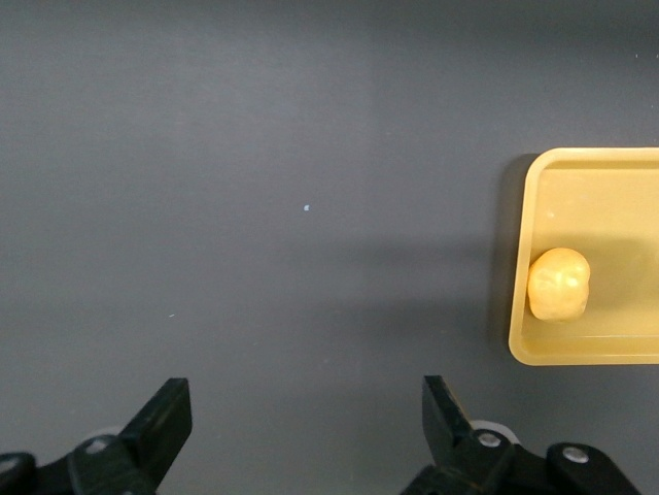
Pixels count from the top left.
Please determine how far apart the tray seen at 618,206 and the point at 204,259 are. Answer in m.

About 0.503 m.

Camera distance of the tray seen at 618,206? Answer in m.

About 0.475 m.

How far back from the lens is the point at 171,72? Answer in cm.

About 43.5 cm.

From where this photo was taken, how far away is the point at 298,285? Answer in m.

About 0.493 m.

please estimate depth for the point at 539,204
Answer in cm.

About 47.3 cm.

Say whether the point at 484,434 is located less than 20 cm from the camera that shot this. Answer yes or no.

Yes.

